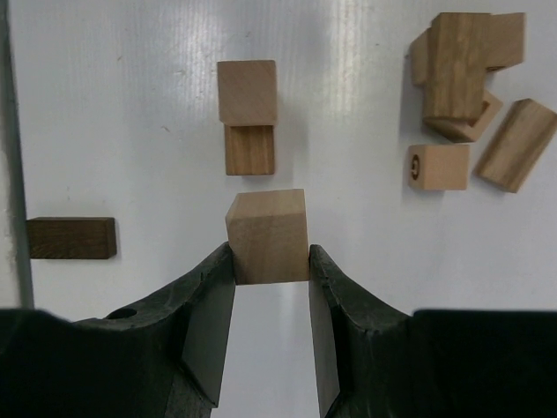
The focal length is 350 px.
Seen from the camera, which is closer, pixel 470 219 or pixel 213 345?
pixel 213 345

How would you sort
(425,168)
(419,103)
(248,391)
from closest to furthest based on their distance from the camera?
(425,168)
(419,103)
(248,391)

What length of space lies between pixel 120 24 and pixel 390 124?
20.4cm

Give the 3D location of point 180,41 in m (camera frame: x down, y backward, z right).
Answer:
(-0.118, -0.243, -0.069)

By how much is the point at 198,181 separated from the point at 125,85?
8.6 cm

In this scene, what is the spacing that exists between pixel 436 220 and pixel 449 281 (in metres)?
0.051

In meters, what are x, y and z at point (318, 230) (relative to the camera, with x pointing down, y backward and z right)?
(0.016, -0.262, 0.030)

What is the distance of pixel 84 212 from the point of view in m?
0.265

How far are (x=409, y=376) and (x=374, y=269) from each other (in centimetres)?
23.9

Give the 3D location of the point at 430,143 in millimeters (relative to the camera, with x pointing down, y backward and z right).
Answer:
(-48, -250, 111)

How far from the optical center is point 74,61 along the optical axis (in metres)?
0.247

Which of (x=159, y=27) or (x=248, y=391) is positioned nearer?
(x=159, y=27)

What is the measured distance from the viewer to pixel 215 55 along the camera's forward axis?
24.4cm

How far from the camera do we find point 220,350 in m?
0.115

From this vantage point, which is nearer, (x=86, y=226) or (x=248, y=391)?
(x=86, y=226)

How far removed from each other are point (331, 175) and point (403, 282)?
0.329 ft

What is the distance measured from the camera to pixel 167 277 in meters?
0.271

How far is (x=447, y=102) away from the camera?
7.99 inches

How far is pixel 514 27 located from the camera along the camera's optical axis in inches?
8.22

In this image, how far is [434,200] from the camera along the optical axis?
0.841 ft

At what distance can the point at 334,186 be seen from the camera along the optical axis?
257 mm

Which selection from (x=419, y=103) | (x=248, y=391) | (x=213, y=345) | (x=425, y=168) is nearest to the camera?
(x=213, y=345)

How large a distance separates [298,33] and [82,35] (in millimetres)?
152
